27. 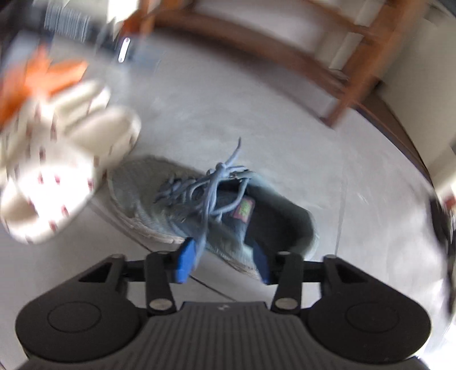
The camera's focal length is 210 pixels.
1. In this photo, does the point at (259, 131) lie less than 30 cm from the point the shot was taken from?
No.
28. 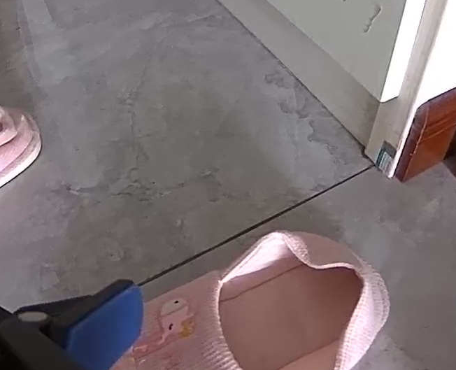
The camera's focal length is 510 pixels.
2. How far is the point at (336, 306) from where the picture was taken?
36.1 cm.
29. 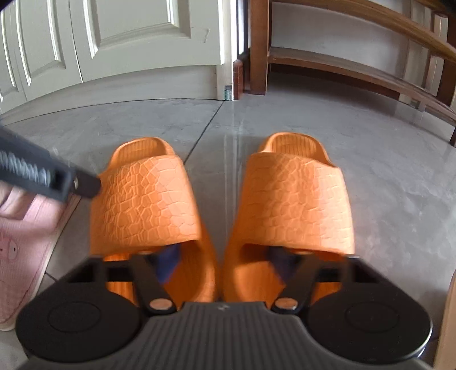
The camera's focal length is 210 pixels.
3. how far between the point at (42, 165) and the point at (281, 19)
76.5 cm.
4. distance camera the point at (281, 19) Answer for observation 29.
51.4 cm.
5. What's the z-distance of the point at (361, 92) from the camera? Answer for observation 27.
40.3 cm.
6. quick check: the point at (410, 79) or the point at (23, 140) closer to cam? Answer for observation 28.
The point at (410, 79).
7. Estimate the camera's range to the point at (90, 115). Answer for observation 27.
29.3 cm.
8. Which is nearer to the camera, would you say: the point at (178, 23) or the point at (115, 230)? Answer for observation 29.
The point at (115, 230).
